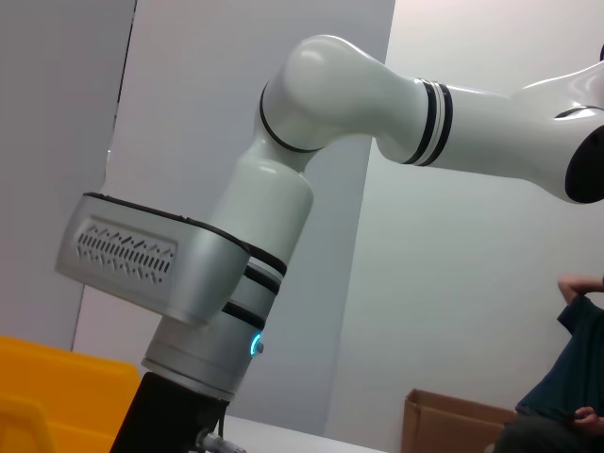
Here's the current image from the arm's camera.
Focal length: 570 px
closest to lens, the spot at column 361, row 167 or the spot at column 41, row 87: The spot at column 41, row 87
closer to camera (the spot at column 54, row 361 vs the spot at column 531, row 407): The spot at column 54, row 361
the spot at column 116, row 167 depth from viewpoint: 0.89 m
nearer to lens (the spot at column 136, row 63 / the spot at column 508, row 89): The spot at column 136, row 63
